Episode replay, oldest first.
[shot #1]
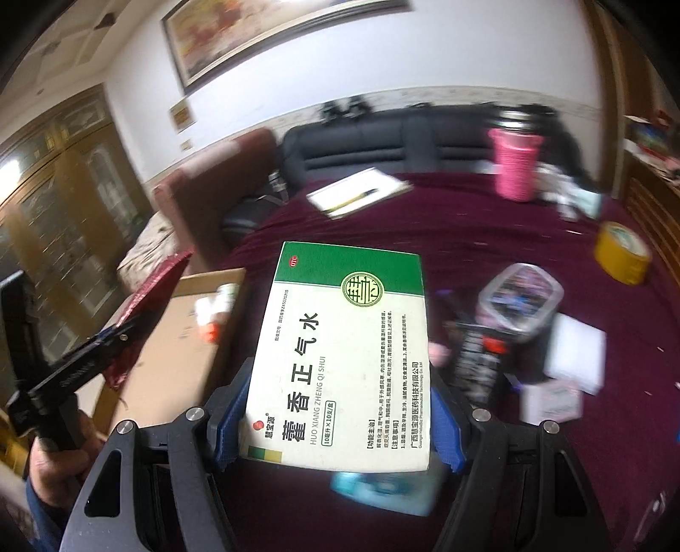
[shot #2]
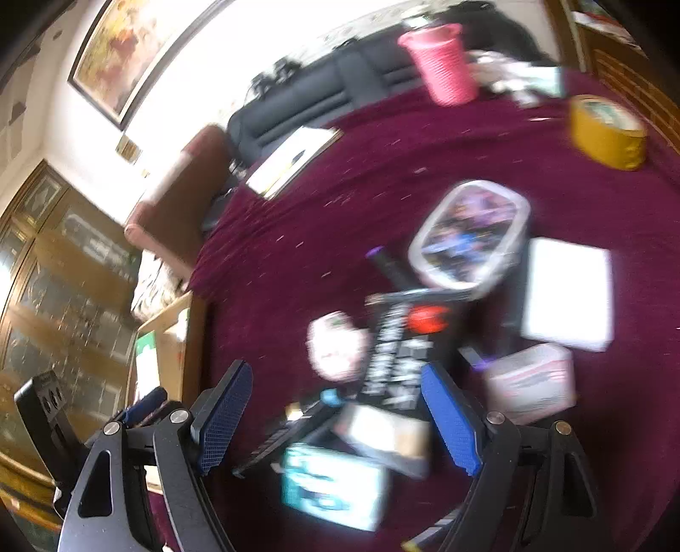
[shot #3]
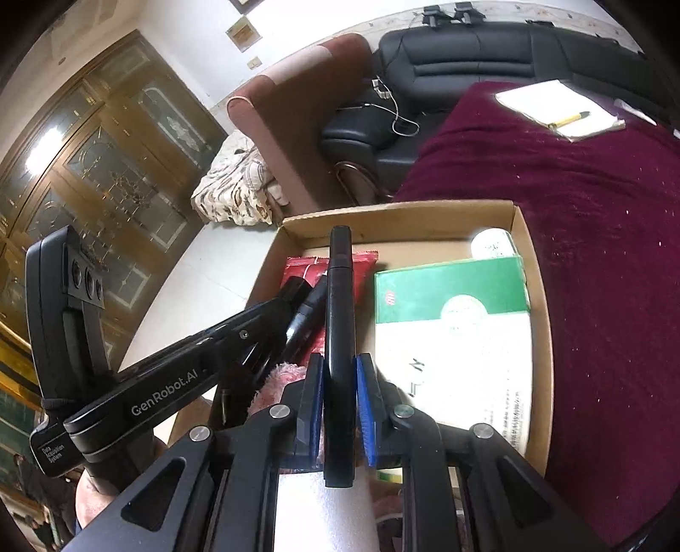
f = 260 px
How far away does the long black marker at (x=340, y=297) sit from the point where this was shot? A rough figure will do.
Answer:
approximately 133 mm
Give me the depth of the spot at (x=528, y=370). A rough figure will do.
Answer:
approximately 79 mm
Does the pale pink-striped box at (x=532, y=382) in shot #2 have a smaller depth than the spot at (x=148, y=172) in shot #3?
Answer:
yes
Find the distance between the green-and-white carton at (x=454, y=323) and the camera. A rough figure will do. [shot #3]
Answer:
approximately 97 mm
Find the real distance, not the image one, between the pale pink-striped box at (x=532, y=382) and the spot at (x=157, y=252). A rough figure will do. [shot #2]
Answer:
approximately 1538 mm
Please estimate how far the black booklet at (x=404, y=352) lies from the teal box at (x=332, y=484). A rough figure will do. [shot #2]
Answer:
approximately 108 mm
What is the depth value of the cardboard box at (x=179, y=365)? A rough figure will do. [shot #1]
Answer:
approximately 312 mm
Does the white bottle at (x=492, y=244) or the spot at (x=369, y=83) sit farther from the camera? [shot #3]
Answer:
the spot at (x=369, y=83)
